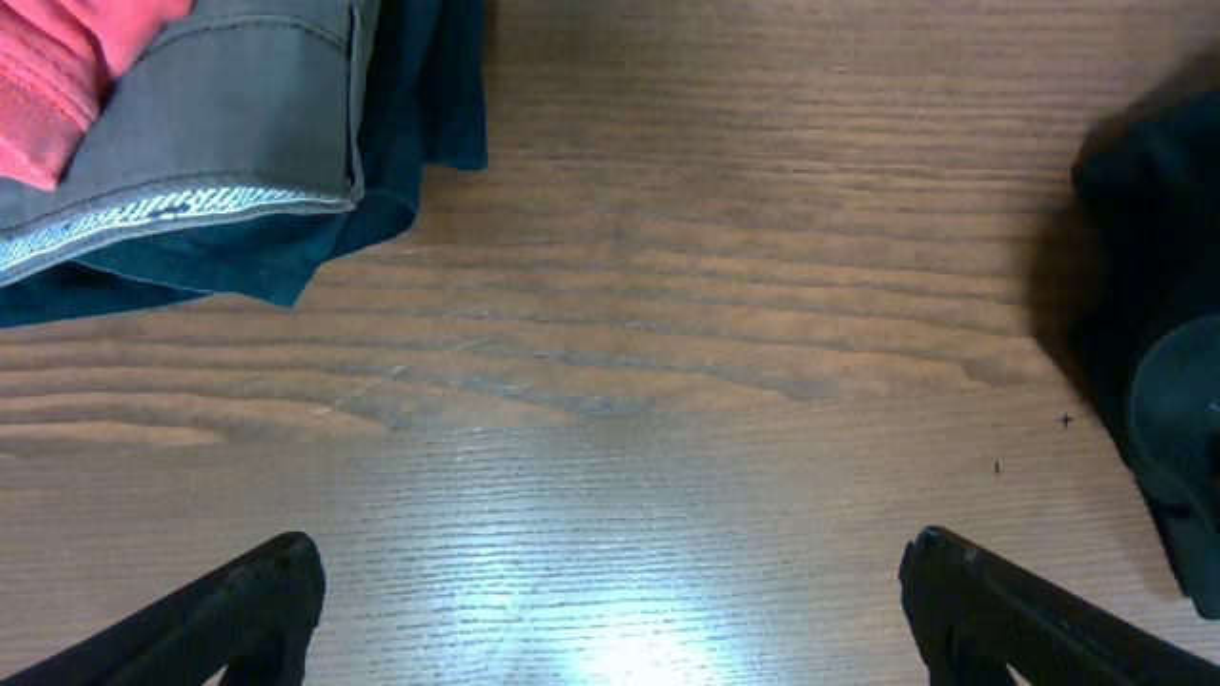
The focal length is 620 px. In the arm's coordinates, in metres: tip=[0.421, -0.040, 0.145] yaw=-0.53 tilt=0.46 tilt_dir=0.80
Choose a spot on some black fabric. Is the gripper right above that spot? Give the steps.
Black fabric: pixel (1171, 263)
Going straight down, the gripper lands at: (565, 424)
Error right in the picture ~ 0.246 m
Error up in the picture ~ 0.067 m
Picture right, in the arm's axes = (cos(yaw), sin(yaw)) = (cos(-0.53), sin(-0.53)) = (0.863, -0.506)
Picture up, in the arm's axes = (-sin(yaw), cos(yaw)) = (0.506, 0.863)
Move = error right * picture right + error up * picture up = 0.246 * (0.863, -0.506) + 0.067 * (0.506, 0.863) = (0.246, -0.067) m
Target = tip + move = (0.421, -0.040) + (0.246, -0.067) = (0.667, -0.107) m
Length of the move = sqrt(0.246**2 + (-0.067)**2) = 0.255 m
Lined up (within 0.02 m)? 0.255 >= 0.02, so no
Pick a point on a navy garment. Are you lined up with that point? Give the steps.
Navy garment: pixel (256, 258)
Going straight down, the gripper lands at: (565, 424)
Error right in the picture ~ -0.094 m
Error up in the picture ~ 0.057 m
Picture right, in the arm's axes = (cos(yaw), sin(yaw)) = (cos(-0.53), sin(-0.53)) = (0.863, -0.506)
Picture up, in the arm's axes = (-sin(yaw), cos(yaw)) = (0.506, 0.863)
Move = error right * picture right + error up * picture up = -0.094 * (0.863, -0.506) + 0.057 * (0.506, 0.863) = (-0.052, 0.097) m
Target = tip + move = (0.421, -0.040) + (-0.052, 0.097) = (0.369, 0.057) m
Length of the move = sqrt((-0.052)**2 + 0.097**2) = 0.110 m
Lined up (within 0.02 m)? 0.110 >= 0.02, so no
